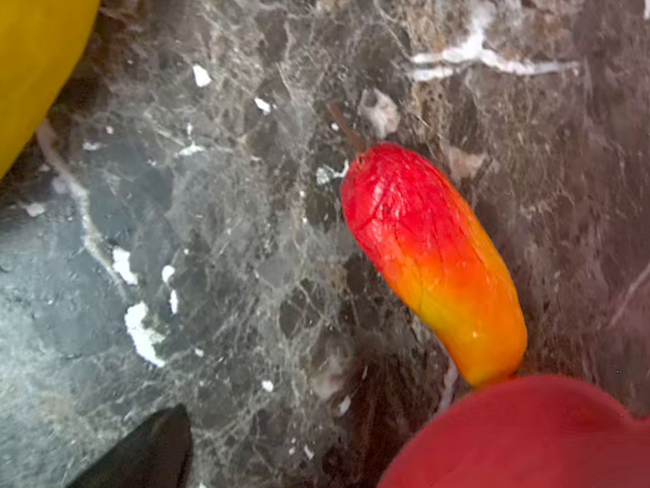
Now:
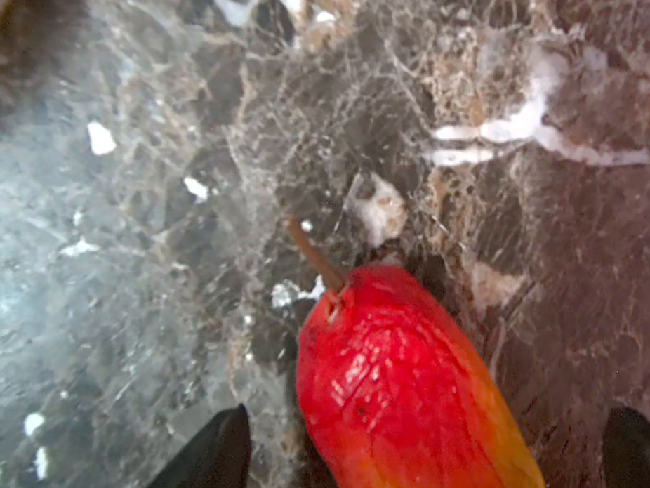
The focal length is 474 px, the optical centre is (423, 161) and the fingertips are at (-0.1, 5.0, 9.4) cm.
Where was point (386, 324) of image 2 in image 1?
[395, 159]
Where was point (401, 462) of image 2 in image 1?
[414, 242]
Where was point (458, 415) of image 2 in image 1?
[446, 210]
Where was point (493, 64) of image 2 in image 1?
[446, 10]
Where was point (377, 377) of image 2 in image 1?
[394, 189]
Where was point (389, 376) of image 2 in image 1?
[401, 188]
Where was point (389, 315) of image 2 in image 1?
[397, 156]
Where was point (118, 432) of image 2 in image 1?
[223, 277]
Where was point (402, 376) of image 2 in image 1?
[408, 187]
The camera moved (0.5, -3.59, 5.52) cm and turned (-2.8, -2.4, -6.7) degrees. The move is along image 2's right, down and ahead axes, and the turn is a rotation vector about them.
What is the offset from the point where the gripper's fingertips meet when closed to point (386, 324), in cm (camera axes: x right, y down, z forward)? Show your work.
Same point in image 1: (395, 159)
Lens distortion: small
Without the rotation = (395, 159) rotated by (2.8, 2.4, 6.7) degrees = (417, 134)
Disparity in y = 134 − 324 = -190 px
Pixels from centre = 134 − 161 = -27 px
Depth = (focal length × move down − pixels from centre × move ahead) ÷ disparity = (474 × (-3.59) − (-27) × 5.52) ÷ (-190) = (-1701.66 − (-149.04)) ÷ (-190) = -1552.62 ÷ (-190) = 8.2 cm
Right of the camera ≈ -0.6 cm
Down from the camera ≈ 2.6 cm
From the fingertips = (right, down, depth) − fingertips = (-0.6, 2.6, 8.2) − (-0.1, 5.0, 9.4) = (-0.5, -2.4, -1.2) cm
Would closing now pinch that exact spot? no
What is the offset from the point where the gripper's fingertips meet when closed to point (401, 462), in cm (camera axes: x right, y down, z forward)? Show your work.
Same point in image 1: (414, 242)
Lens distortion: small
Without the rotation = (414, 242) rotated by (2.8, 2.4, 6.7) degrees = (426, 218)
Disparity in y = 218 − 462 = -244 px
Pixels from centre = 218 − 161 = 57 px
Depth = (focal length × move down − pixels from centre × move ahead) ÷ disparity = (474 × (-3.59) − 57 × 5.52) ÷ (-244) = (-1701.66 − 314.64) ÷ (-244) = -2016.3 ÷ (-244) = 8.3 cm
Right of the camera ≈ -0.4 cm
Down from the camera ≈ 4.9 cm
From the fingertips = (right, down, depth) − fingertips = (-0.4, 4.9, 8.3) − (-0.1, 5.0, 9.4) = (-0.3, -0.1, -1.1) cm
Would closing now pinch that exact spot? yes
